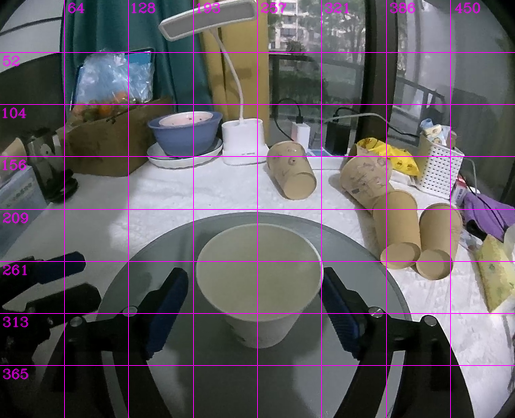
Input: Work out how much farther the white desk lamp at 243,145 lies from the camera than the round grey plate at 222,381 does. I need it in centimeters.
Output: roughly 32.5 cm
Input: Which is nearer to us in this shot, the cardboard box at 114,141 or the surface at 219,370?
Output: the surface at 219,370
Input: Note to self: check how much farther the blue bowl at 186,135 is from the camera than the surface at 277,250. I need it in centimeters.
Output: roughly 23.9 cm
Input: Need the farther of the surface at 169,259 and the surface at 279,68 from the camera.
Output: the surface at 279,68
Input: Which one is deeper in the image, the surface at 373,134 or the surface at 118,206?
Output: the surface at 373,134
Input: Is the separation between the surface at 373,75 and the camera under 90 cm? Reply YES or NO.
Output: YES
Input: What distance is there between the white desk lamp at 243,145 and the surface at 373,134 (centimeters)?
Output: roughly 33.8 cm
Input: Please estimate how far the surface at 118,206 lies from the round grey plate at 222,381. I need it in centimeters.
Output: roughly 30.6 cm
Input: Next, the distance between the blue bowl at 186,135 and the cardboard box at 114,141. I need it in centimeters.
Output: roughly 15.2 cm
